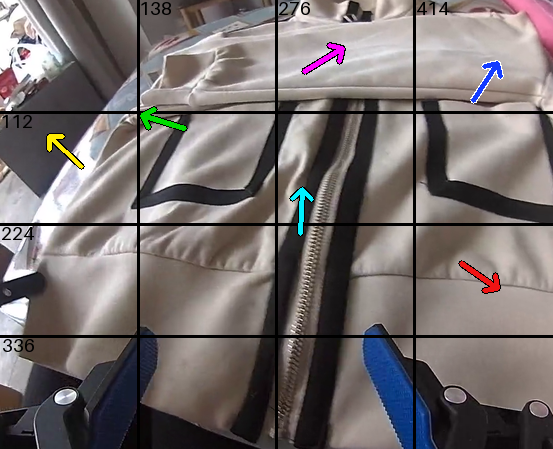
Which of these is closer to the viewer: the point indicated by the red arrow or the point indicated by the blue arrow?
The point indicated by the red arrow
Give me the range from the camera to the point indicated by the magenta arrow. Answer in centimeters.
29.6 cm
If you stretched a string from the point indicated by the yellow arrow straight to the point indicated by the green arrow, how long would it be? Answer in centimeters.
126.8 cm
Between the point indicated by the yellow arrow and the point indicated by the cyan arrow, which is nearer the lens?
The point indicated by the cyan arrow
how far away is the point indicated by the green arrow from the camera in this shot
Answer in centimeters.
30.7 cm
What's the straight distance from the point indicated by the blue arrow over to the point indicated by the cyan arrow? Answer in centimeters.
23.1 cm
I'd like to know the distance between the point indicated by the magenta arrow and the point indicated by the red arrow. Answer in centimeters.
27.4 cm
